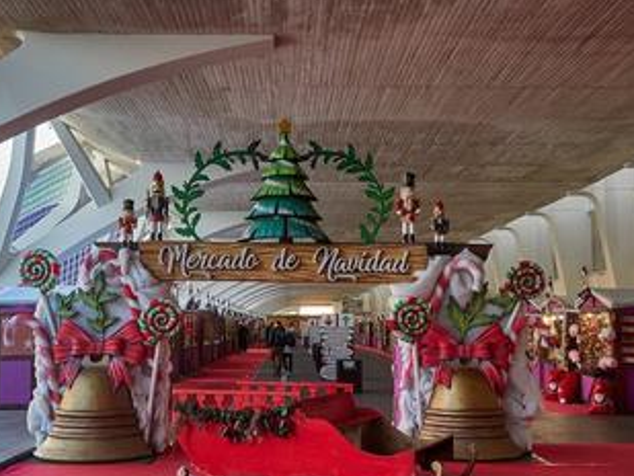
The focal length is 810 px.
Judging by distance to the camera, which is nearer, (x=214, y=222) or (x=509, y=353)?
(x=509, y=353)

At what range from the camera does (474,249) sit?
1176 cm

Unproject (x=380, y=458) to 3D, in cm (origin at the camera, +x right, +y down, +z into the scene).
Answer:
(64, 223, 816)

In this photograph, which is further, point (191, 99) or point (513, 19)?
point (191, 99)

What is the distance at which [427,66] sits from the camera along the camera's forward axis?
45.4 ft

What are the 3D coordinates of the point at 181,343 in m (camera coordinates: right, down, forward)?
(-4.01, 3.13, 24.01)

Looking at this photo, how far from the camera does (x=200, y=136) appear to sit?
1949 centimetres

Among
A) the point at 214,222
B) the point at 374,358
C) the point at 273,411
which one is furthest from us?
the point at 374,358

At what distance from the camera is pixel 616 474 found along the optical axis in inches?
397

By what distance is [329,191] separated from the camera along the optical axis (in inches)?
1062

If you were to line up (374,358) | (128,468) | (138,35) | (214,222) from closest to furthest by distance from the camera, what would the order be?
(128,468)
(138,35)
(214,222)
(374,358)

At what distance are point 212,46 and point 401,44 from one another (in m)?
2.94

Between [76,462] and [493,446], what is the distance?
221 inches

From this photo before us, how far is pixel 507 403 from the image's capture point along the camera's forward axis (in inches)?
453

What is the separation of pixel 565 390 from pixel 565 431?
567 centimetres

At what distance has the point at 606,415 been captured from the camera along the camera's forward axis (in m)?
17.1

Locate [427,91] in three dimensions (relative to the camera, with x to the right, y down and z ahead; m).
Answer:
(2.07, -2.73, 15.21)

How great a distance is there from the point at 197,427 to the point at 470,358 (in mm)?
4473

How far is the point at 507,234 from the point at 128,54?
114ft

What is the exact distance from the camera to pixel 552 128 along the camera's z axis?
1802 centimetres

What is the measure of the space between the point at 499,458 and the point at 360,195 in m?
17.6

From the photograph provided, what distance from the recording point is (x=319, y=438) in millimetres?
8396
